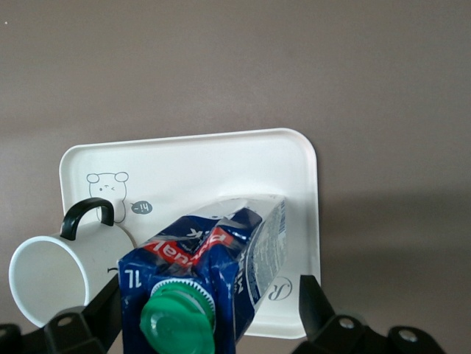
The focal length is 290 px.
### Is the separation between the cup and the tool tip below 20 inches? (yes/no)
yes

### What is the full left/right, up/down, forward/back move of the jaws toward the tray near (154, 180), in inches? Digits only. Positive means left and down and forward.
(3.3, -1.5, 6.9)

